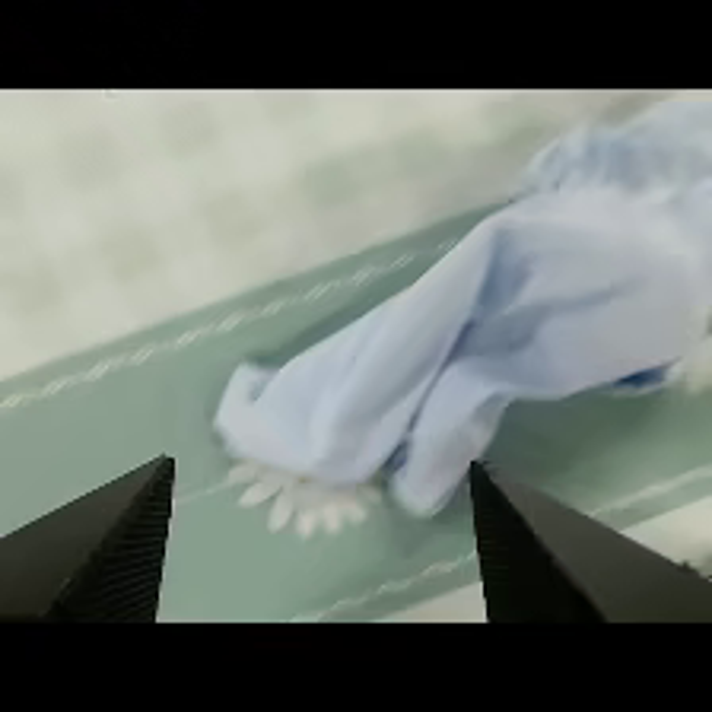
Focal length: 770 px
The distance of the surface at x=414, y=494 from the surface at x=246, y=564 is about 13.0 cm.
Seen from the camera, the surface at x=33, y=259 lies at a depth of 55.9 cm.
The scene depth at the surface at x=306, y=363 is 54.7 cm.
The surface at x=246, y=564 lies at roughly 54.1 cm from the camera.
Seen from the camera, the surface at x=284, y=580 lies at a depth of 54.0 cm.
